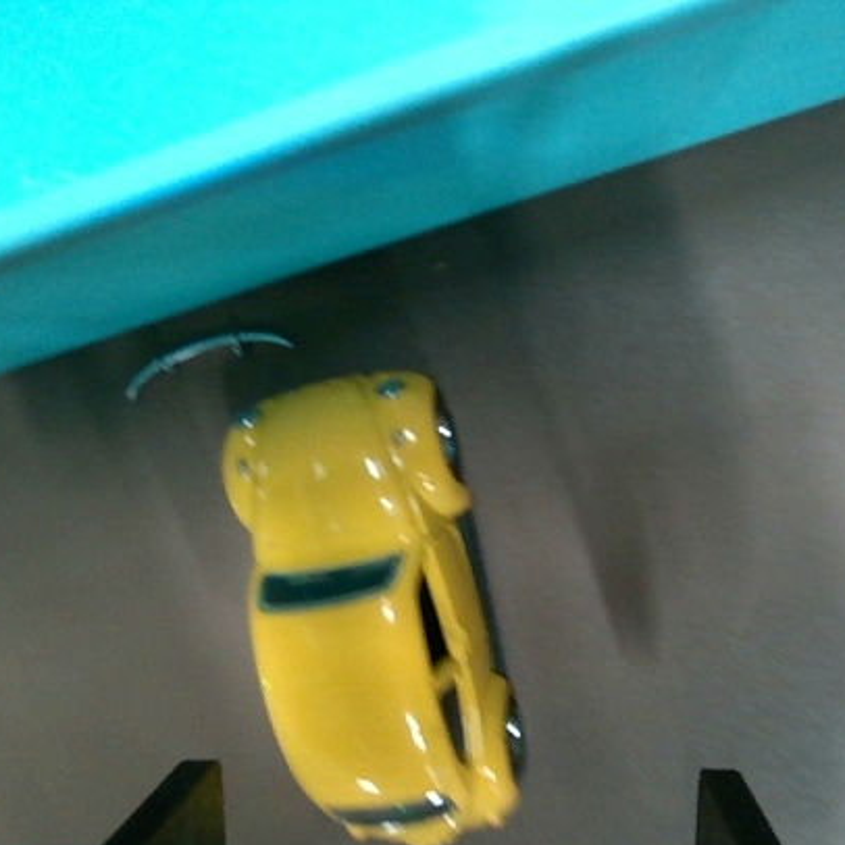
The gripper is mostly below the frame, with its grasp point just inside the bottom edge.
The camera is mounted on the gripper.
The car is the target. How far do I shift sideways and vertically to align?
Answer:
left 0.016 meters, up 0.045 meters
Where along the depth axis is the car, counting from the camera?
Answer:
around 0.153 meters
